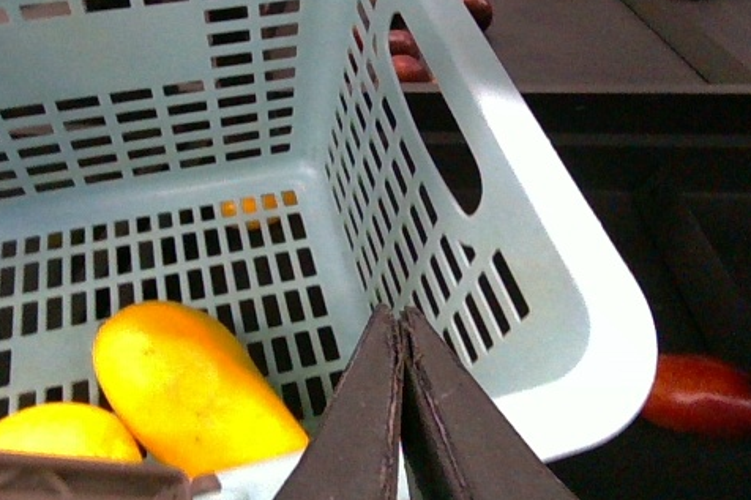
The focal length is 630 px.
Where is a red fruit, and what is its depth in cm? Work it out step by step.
Pixel: (707, 396)
Endpoints: (705, 435), (720, 360)
Span in pixels = √((720 - 705)² + (435 - 360)²) = 76 px
Real span ≈ 6.3 cm
Distance from the camera = focal length × real span / span in pixels = 630 × 6.3 / 76 = 52.2 cm
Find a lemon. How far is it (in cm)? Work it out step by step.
Pixel: (177, 376)
Endpoints: (135, 435), (245, 354)
Span in pixels = √((245 - 135)² + (435 - 354)²) = 137 px
Real span ≈ 6.1 cm
Distance from the camera = focal length × real span / span in pixels = 630 × 6.1 / 137 = 28.1 cm
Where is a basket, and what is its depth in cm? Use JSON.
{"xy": [131, 97], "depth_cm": 38.4}
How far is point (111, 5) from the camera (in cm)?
33.4
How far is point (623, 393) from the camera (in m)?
0.16
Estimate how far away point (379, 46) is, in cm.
30.8
